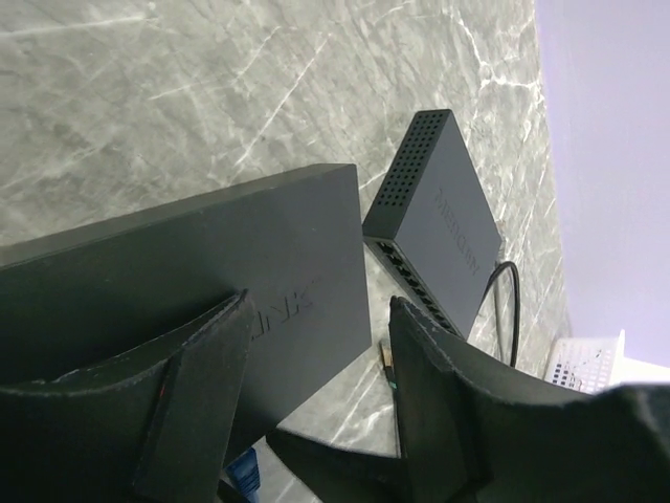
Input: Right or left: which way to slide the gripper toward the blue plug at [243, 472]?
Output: left
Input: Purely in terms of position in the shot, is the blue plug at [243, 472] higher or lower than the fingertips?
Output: lower
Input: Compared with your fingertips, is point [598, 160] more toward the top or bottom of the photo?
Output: top
